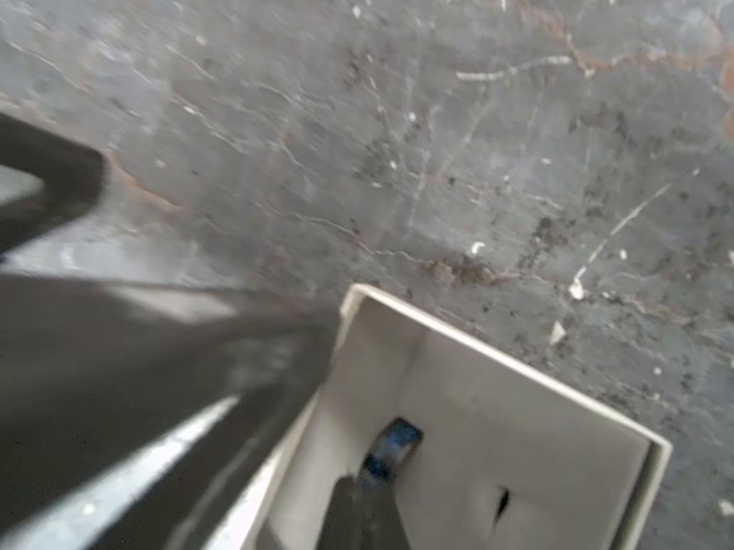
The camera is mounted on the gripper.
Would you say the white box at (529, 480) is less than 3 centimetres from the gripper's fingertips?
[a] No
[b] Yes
a
